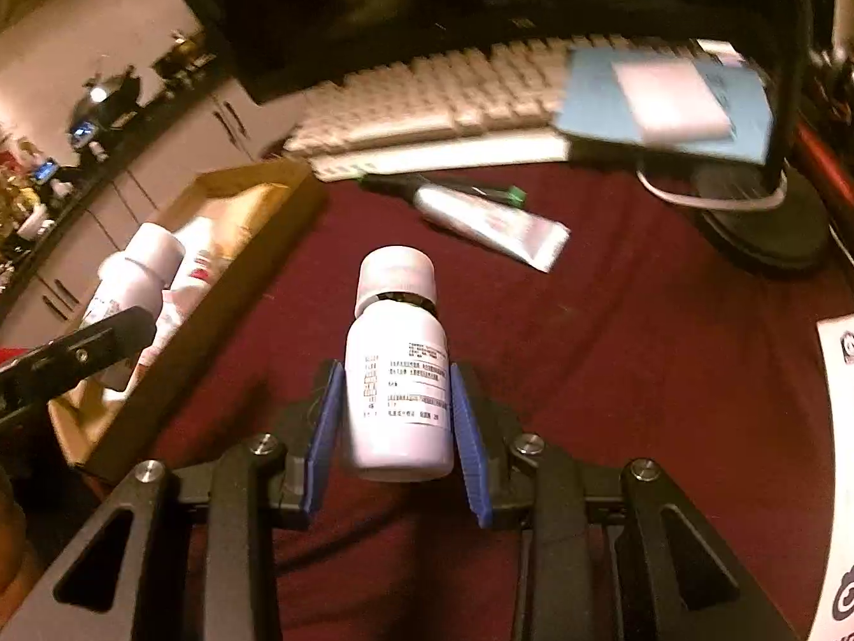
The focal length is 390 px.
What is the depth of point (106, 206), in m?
0.829
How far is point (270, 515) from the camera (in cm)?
6.3
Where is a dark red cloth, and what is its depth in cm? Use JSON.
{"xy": [646, 346], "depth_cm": 15.4}
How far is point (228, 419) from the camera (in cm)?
21.0
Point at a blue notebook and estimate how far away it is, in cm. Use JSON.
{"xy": [596, 107], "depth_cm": 24.1}
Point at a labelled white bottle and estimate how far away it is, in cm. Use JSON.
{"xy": [398, 429], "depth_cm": 9.8}
